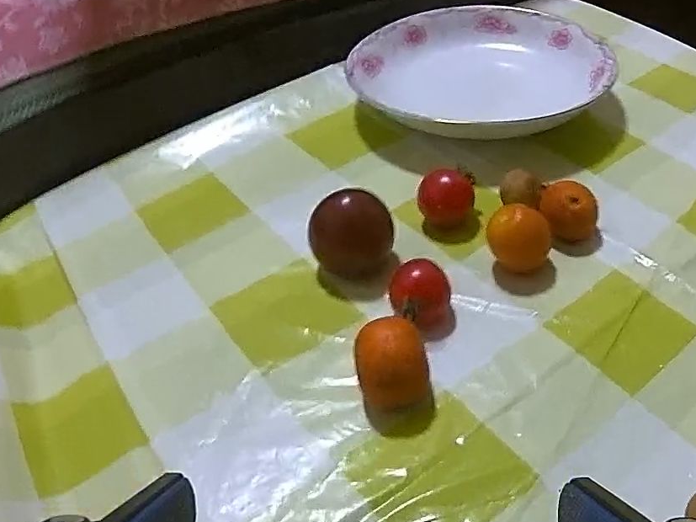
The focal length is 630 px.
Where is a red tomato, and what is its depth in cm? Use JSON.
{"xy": [420, 293], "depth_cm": 27.4}
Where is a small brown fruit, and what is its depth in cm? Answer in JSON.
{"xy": [519, 187], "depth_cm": 32.0}
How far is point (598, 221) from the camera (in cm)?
32.2
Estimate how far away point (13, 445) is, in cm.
24.3
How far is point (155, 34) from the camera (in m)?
0.396
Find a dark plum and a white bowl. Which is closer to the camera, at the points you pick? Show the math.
Dark plum: pixel (350, 231), depth ~ 29.2 cm
White bowl: pixel (483, 68), depth ~ 43.3 cm
Depths: 29.2 < 43.3
Closer: dark plum
